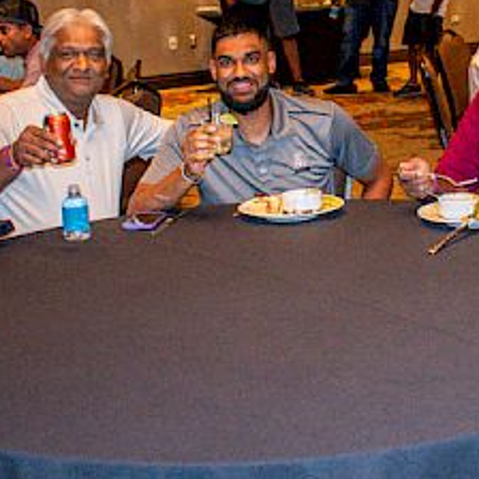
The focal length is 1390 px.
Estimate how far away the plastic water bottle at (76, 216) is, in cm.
337.3
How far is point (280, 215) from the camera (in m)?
3.57
